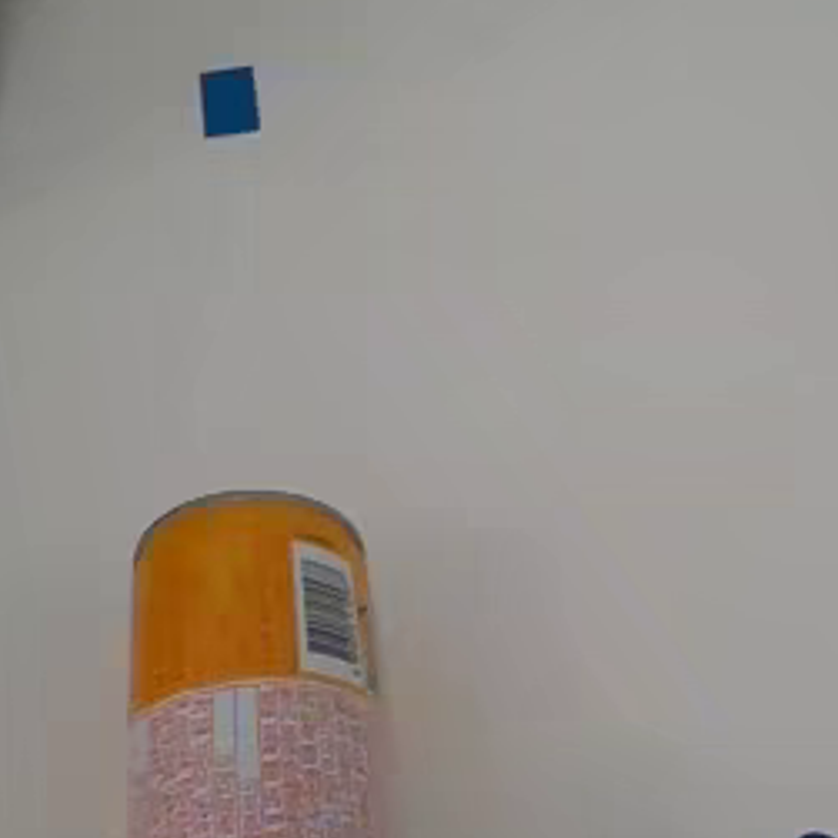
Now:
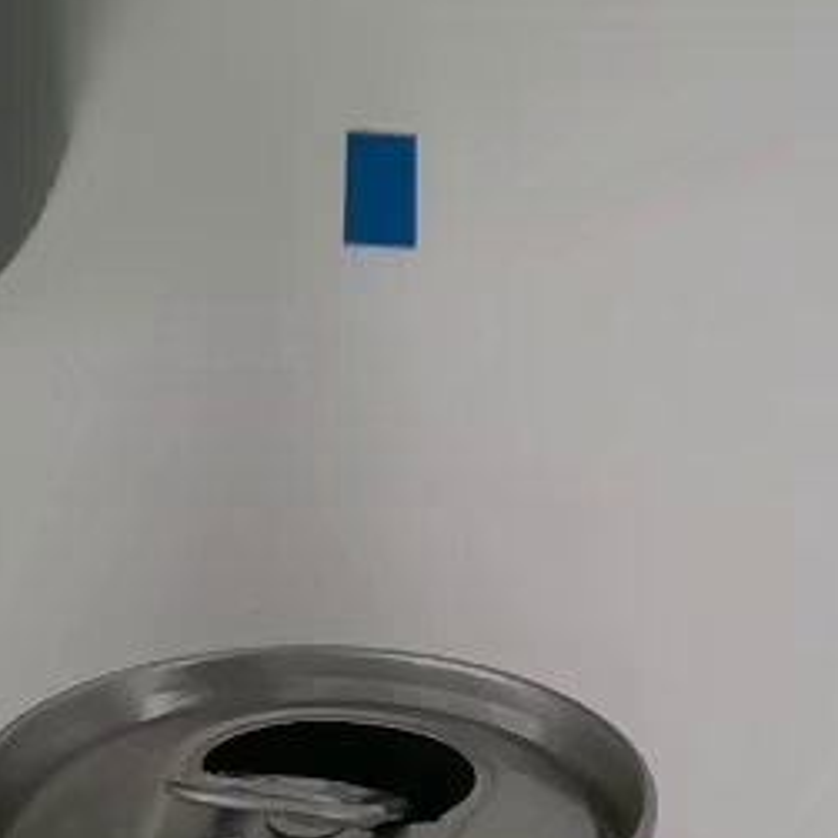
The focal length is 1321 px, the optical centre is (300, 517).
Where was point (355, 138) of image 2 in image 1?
[206, 76]
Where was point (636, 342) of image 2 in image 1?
[440, 152]
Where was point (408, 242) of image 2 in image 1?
[254, 128]
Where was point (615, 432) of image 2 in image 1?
[431, 209]
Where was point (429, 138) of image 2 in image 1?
[262, 66]
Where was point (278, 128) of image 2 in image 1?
[147, 84]
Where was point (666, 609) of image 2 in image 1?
[487, 307]
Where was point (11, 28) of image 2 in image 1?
out of view
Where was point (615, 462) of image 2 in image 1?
[434, 227]
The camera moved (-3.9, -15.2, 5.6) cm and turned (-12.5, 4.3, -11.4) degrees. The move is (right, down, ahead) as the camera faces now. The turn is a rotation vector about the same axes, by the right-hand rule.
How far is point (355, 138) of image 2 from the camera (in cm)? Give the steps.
In image 1: (206, 76)
Lens distortion: small
Corrected for the turn = (206, 76) rotated by (12.5, -4.3, 11.4) degrees = (221, -300)
Disparity in y = -300 - 138 = -438 px
Pixels from centre = -300 - 517 = -817 px
Depth = (focal length * move down - pixels from centre * move ahead) / disparity = (1321 * (-15.2) - (-817) * 5.6) / (-438) = (-20079.2 - (-4575.2)) / (-438) = -15504 / (-438) = 35.4 cm
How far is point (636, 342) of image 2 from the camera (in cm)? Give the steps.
In image 1: (440, 152)
Lens distortion: small
Corrected for the turn = (440, 152) rotated by (12.5, -4.3, 11.4) degrees = (453, -148)
Disparity in y = -148 - 342 = -490 px
Pixels from centre = -148 - 517 = -665 px
Depth = (focal length * move down - pixels from centre * move ahead) / disparity = (1321 * (-15.2) - (-665) * 5.6) / (-490) = (-20079.2 - (-3724)) / (-490) = -16355.2 / (-490) = 33.4 cm
